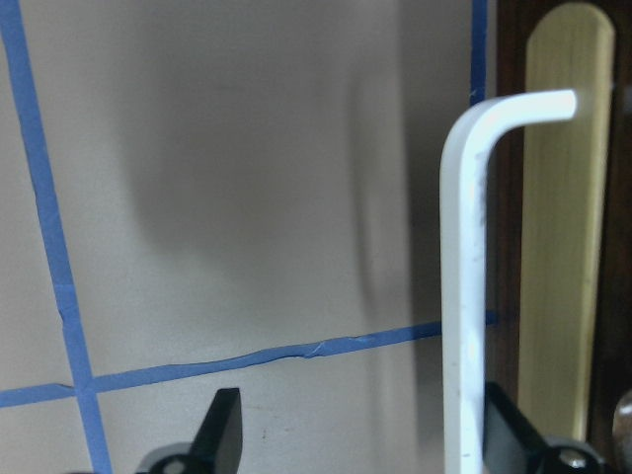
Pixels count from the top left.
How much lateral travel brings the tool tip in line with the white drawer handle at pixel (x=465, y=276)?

33 mm to the right

